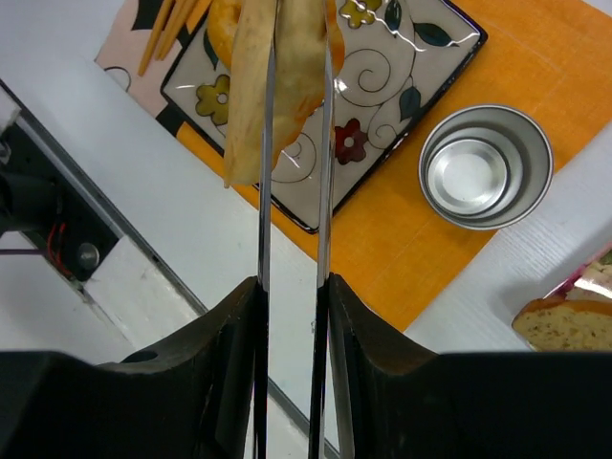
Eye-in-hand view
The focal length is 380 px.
The camera is separated from the orange mat at 411,250 by 316 mm.
In this image, the depth of the bread at 277,77 is roughly 144 mm.
From the lens, the patterned plate at 401,67 is about 304 mm away.
The distance from the camera to the metal bowl at 486,164 exceeds that to point 536,147 by 65 mm.
The camera is separated from point 342,309 by 103 mm.
